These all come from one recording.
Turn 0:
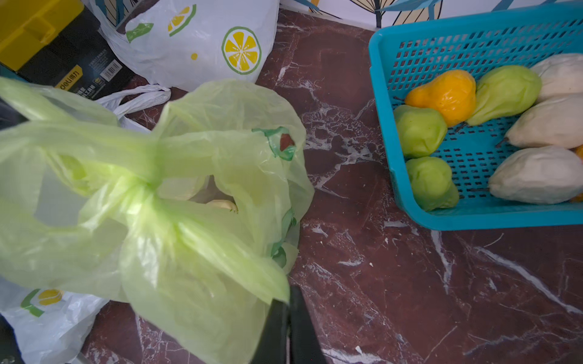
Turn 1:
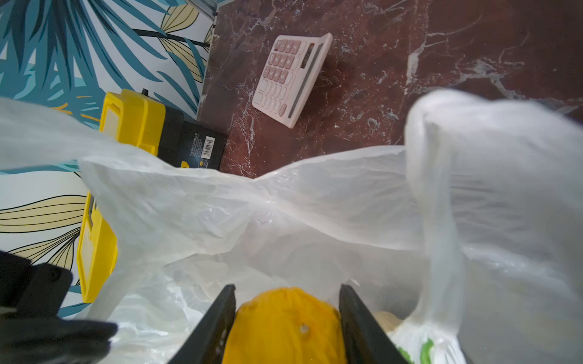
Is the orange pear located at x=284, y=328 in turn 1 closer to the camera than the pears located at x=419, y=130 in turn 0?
Yes.
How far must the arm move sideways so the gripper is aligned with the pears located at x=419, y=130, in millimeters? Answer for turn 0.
right: 180
